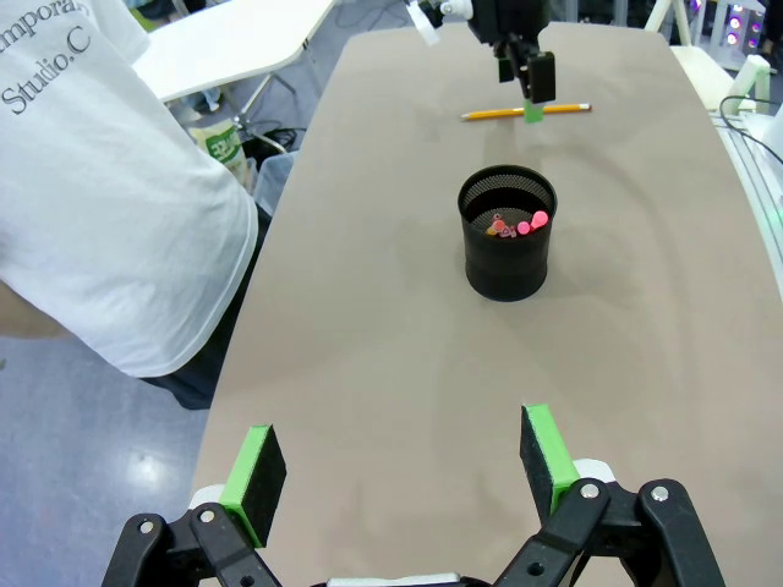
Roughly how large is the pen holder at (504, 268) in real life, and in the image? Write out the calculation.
Physical size: about 12.5 cm
Edges: (507, 165), (507, 300)
Size in pixels = 300 - 165 = 135 px
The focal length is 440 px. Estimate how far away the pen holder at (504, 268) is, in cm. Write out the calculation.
Depth = focal length * physical size / size in pixels = 440 * 12.5 / 135 = 40.7 cm
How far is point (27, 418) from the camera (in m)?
1.675
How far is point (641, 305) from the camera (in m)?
0.384
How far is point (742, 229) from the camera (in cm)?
39.5
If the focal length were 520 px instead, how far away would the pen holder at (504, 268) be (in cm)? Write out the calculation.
Depth = focal length * physical size / size in pixels = 520 * 12.5 / 135 = 48.1 cm
